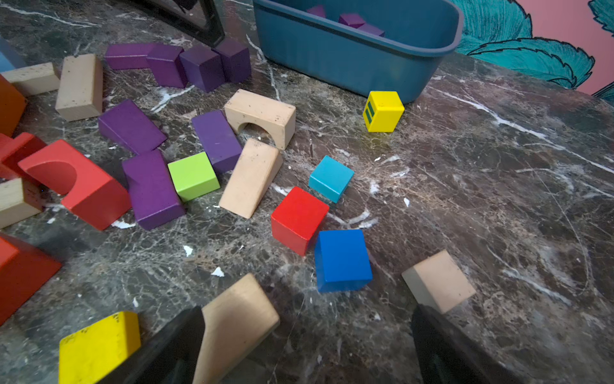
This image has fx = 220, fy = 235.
closest to lens, the tan wedge located at (232, 319) or the tan block located at (438, 282): the tan wedge
true width of the tan block located at (438, 282): 3.4 cm
